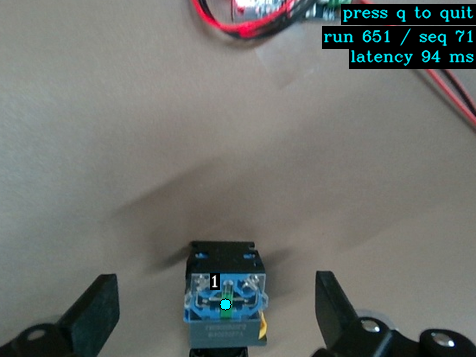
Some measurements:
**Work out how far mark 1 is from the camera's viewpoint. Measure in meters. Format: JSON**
{"estimate_m": 0.147}

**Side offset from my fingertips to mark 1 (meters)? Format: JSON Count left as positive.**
{"left_m": -0.004}

